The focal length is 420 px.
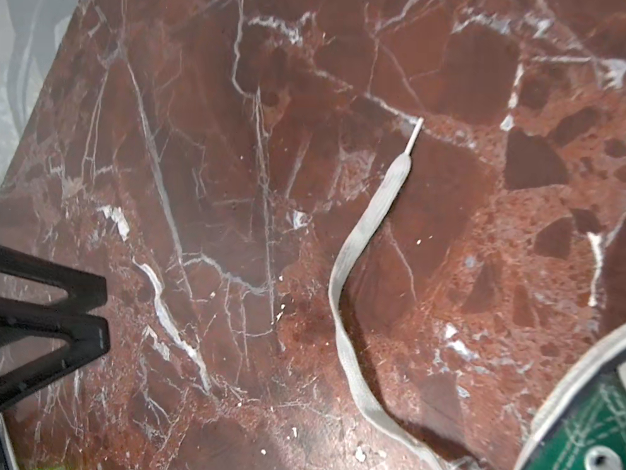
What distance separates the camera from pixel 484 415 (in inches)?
6.44

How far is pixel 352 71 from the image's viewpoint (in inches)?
9.71

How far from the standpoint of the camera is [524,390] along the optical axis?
156 mm

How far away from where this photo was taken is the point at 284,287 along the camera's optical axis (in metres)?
0.25

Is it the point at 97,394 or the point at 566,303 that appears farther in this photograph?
the point at 97,394

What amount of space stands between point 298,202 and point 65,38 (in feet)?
1.19

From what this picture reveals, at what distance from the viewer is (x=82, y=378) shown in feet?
1.20

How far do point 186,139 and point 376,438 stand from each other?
237 millimetres

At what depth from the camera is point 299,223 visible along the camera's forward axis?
0.25 m

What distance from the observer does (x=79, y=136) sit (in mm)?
438

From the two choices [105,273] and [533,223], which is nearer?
[533,223]

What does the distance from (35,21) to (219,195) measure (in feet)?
1.22

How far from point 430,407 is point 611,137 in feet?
0.42

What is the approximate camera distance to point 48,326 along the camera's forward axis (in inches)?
7.11

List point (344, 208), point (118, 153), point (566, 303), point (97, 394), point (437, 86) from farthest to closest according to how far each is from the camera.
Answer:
point (118, 153)
point (97, 394)
point (344, 208)
point (437, 86)
point (566, 303)

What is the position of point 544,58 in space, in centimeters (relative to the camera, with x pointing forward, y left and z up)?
(17.9, -9.9, 7.0)

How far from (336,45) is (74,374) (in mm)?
317

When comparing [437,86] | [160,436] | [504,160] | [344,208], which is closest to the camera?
[504,160]

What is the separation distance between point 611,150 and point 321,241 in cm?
14.2

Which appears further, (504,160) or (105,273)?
(105,273)

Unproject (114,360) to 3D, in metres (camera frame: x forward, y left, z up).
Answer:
(0.344, 0.147, -0.091)

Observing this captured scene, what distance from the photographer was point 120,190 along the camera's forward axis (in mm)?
377

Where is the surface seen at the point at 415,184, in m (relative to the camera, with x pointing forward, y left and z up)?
(0.207, -0.051, 0.022)
